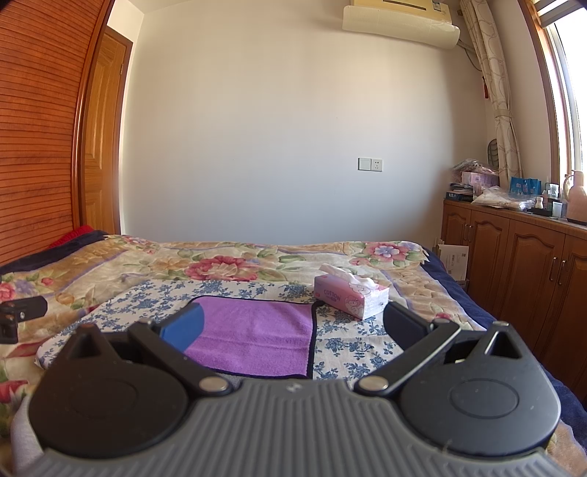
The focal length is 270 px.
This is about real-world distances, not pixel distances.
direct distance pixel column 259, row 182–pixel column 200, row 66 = 3.4 ft
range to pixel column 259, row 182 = 6.0 ft
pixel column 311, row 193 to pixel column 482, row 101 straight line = 5.4 ft
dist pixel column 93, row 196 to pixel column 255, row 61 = 5.0 ft
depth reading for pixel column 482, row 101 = 5.2 ft
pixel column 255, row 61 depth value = 5.4 ft
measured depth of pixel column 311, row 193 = 6.0 ft
